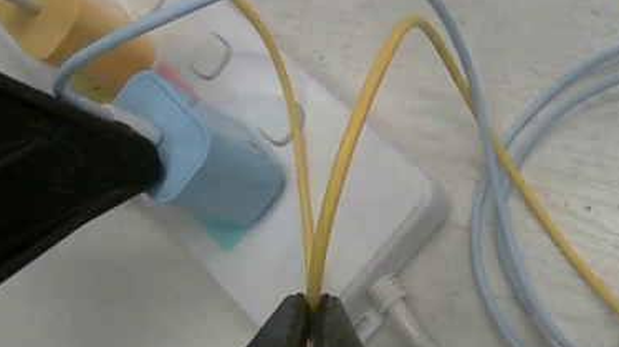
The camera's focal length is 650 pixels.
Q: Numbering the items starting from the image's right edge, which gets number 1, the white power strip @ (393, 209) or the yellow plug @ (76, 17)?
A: the white power strip
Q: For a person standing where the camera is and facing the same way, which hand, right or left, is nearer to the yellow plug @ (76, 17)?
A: left
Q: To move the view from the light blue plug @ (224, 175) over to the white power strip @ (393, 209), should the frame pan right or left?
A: right
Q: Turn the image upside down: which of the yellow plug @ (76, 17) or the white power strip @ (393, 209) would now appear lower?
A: the yellow plug
